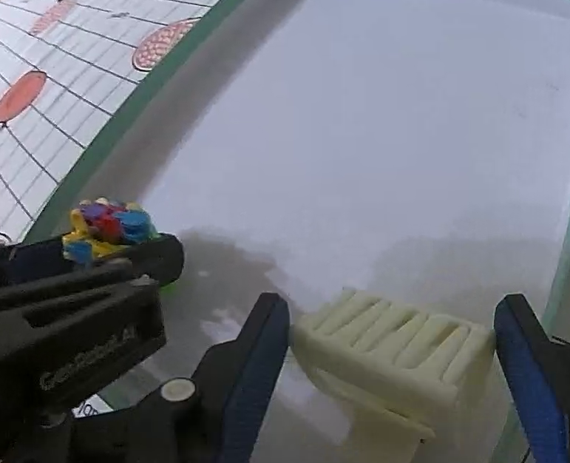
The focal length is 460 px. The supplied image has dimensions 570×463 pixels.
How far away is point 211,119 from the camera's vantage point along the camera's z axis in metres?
0.25

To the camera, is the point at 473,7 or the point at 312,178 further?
the point at 473,7

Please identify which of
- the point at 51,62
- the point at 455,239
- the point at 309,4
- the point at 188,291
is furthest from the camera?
the point at 51,62

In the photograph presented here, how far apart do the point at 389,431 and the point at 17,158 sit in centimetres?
31.9

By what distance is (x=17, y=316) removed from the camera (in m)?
0.09

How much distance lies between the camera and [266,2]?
11.48 inches

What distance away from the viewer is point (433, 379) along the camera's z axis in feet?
0.32

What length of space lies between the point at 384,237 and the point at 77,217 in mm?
130

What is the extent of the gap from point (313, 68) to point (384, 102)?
0.05 metres

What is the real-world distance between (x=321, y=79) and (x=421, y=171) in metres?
0.08

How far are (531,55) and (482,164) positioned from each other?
0.08 metres

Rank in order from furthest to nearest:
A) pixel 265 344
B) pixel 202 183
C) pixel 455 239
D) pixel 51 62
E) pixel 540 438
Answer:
pixel 51 62, pixel 202 183, pixel 455 239, pixel 265 344, pixel 540 438

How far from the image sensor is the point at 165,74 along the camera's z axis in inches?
10.04

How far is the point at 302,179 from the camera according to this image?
0.21 metres

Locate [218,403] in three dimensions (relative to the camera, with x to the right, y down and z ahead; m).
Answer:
(-0.013, 0.032, 0.081)

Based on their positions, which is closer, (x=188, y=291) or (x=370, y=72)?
(x=188, y=291)

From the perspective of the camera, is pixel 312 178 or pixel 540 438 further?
pixel 312 178

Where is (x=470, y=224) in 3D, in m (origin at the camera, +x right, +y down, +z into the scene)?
(0.075, -0.002, 0.174)

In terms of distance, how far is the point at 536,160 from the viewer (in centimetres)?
17.8

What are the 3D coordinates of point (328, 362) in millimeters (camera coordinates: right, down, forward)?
(10, 34, 114)

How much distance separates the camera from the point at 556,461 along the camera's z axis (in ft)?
0.21

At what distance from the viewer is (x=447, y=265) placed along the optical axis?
170mm

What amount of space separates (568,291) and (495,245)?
3.6 cm
